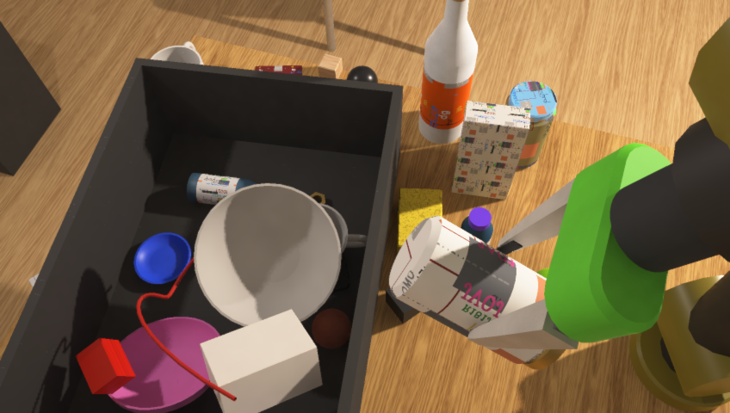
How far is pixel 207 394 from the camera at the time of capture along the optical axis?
0.857 metres

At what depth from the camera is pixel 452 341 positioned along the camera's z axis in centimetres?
88.9

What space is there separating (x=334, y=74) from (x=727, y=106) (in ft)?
2.864

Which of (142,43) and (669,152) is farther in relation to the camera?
(142,43)

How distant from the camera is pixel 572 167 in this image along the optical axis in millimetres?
1030

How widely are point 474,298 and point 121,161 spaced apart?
607 mm

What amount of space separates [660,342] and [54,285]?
783 millimetres

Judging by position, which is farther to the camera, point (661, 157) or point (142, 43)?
point (142, 43)

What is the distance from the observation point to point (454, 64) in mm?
895

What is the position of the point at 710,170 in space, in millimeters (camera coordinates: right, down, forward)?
(166, -17, 304)

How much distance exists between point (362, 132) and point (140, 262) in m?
0.390

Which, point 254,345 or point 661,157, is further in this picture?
point 254,345

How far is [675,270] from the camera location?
0.935m

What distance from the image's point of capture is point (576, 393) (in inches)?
33.44

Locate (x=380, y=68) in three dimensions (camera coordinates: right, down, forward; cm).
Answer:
(5.0, -45.6, 209.3)

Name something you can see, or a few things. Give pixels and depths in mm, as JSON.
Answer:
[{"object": "ball", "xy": [331, 329], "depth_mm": 844}]

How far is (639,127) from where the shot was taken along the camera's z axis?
1.949 metres

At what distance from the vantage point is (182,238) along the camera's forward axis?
960 mm
